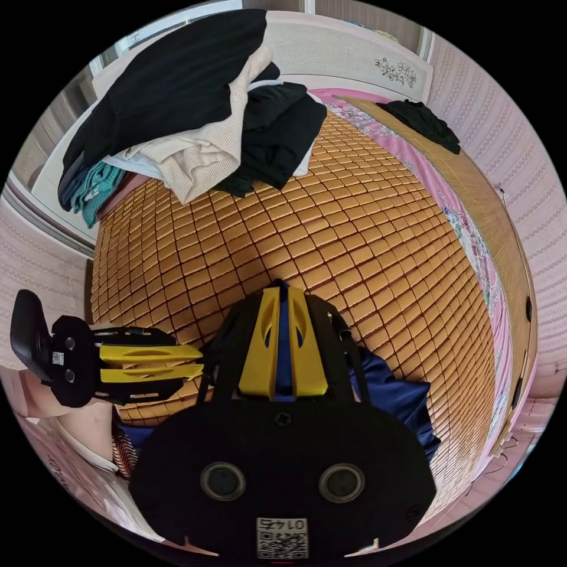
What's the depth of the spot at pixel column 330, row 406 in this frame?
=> Approx. 0.047 metres
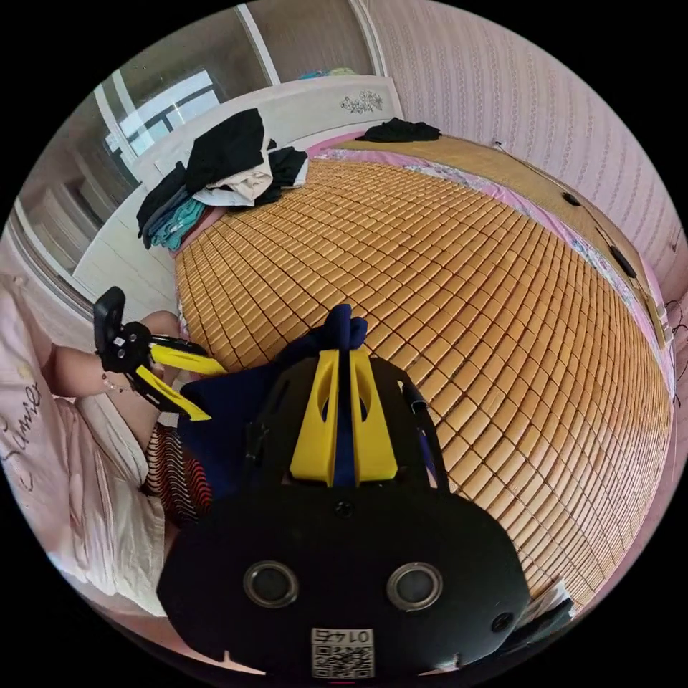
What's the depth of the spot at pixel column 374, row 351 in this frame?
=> Approx. 0.262 metres
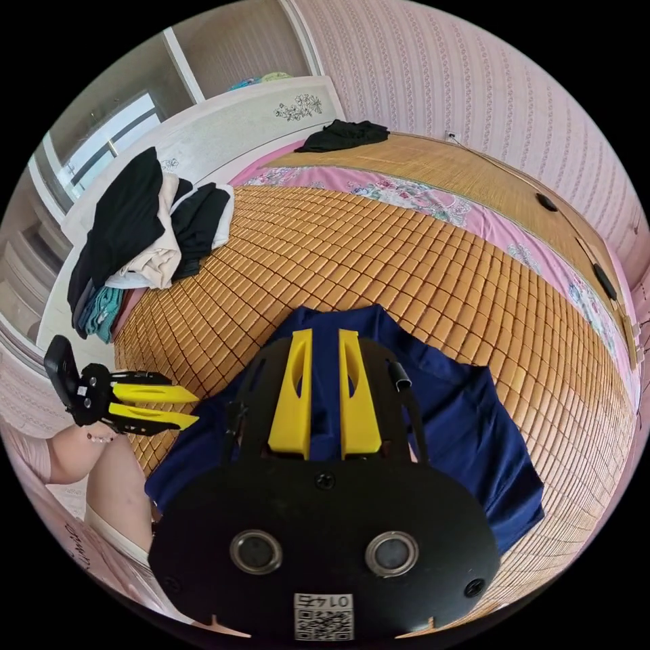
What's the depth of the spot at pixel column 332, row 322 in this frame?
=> Approx. 0.268 metres
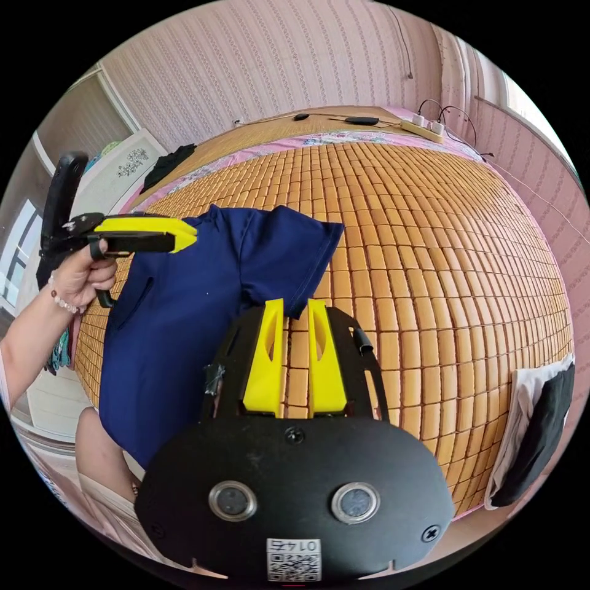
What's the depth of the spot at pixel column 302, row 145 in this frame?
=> Approx. 0.429 metres
